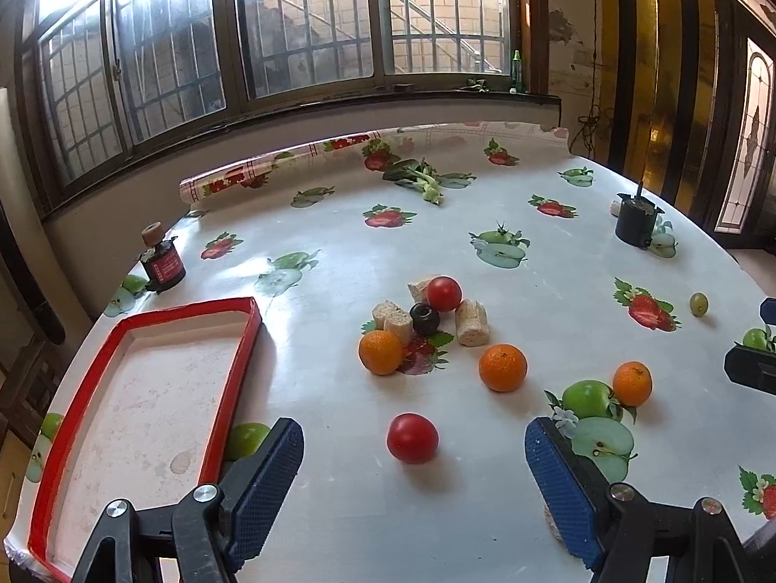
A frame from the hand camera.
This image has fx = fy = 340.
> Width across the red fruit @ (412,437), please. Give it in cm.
3.3 centimeters
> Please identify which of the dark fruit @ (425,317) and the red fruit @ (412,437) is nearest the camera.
The red fruit
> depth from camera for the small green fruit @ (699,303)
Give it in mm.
290 millimeters
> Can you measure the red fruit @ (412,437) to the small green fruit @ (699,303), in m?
0.351 meters
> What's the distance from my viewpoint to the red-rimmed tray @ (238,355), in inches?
10.1 inches
